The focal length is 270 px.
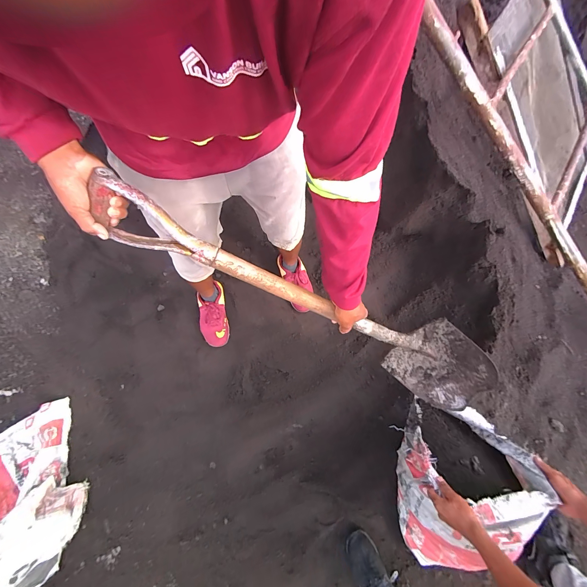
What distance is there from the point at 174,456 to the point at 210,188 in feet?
3.240

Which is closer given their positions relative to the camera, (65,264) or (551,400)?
(551,400)

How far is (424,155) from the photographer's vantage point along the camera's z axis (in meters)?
0.867

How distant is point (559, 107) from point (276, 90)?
1.659 metres

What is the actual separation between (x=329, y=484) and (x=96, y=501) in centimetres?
84.9

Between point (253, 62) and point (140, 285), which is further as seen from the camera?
point (140, 285)

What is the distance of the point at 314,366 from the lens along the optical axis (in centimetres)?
116.2

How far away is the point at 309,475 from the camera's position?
1.011 meters

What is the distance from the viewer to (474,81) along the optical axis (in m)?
0.708

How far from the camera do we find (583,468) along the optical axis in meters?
1.077

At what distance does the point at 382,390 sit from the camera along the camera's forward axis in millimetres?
1111

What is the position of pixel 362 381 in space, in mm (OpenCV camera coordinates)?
(289, 367, 1140)

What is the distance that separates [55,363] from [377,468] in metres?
1.376

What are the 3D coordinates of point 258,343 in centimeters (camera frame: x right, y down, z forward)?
(-15.1, 21.6, 118.5)

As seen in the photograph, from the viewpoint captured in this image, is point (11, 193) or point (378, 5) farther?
point (11, 193)

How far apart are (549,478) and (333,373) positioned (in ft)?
2.238

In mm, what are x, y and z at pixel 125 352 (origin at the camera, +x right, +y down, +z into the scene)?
(-713, 251, 1158)

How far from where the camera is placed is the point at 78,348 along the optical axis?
1147 mm

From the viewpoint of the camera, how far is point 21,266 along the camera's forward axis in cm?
137.1

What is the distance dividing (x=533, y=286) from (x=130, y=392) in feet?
5.859

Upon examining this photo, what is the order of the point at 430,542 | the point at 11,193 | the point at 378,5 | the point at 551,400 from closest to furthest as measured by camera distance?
the point at 378,5, the point at 430,542, the point at 551,400, the point at 11,193

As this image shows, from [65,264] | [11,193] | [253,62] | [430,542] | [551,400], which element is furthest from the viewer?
[11,193]

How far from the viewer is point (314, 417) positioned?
1.086 meters
